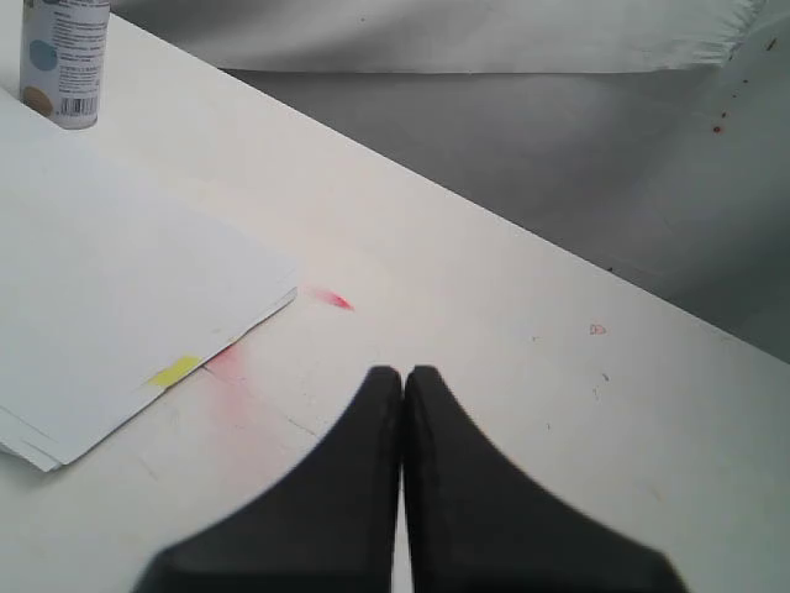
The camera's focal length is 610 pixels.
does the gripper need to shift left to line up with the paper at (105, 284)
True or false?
True

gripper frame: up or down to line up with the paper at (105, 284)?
Down

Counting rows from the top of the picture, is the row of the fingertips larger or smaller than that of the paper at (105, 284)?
Larger

